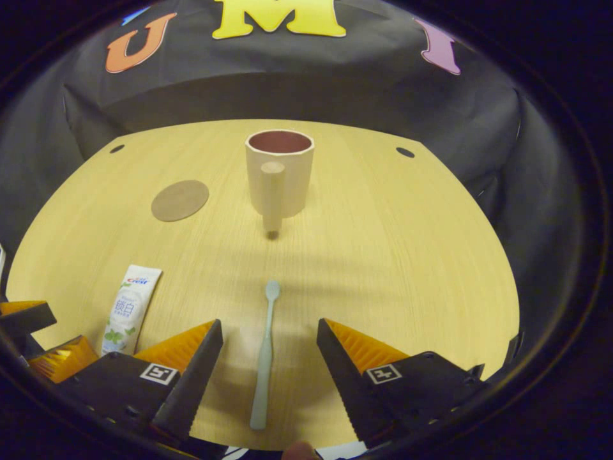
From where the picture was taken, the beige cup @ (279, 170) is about 15.8 cm away.
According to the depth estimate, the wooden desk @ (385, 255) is 23.5 cm from the camera.
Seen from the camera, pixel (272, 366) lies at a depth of 13.8 cm.
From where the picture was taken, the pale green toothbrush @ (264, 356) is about 13.8 cm away.
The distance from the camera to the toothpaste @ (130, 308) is 12.9 cm.
